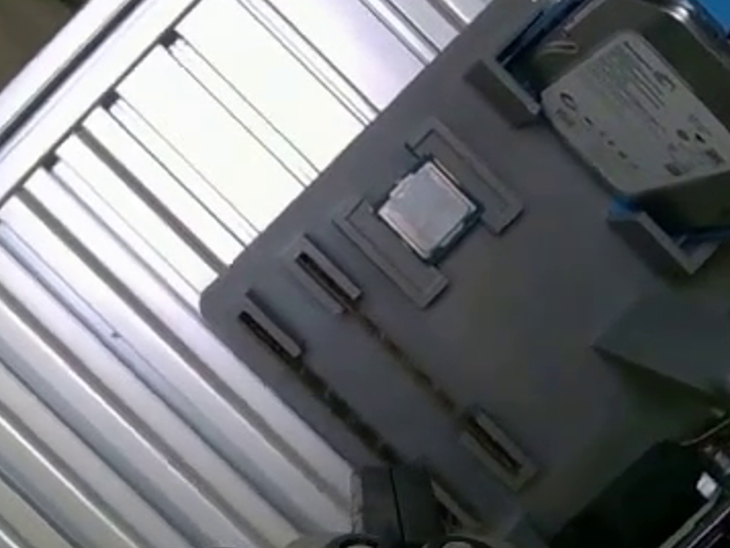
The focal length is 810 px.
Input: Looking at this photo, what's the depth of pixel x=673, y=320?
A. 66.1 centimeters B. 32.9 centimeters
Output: B.
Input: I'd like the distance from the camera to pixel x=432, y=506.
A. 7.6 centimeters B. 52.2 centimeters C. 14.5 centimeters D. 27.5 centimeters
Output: C.
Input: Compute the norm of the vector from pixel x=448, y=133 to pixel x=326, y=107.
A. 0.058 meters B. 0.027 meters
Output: A.
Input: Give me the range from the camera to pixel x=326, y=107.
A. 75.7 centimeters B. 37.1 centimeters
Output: B.
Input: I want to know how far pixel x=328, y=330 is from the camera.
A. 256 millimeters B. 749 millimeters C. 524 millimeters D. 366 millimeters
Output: D.
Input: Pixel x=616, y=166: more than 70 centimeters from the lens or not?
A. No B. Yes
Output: A.
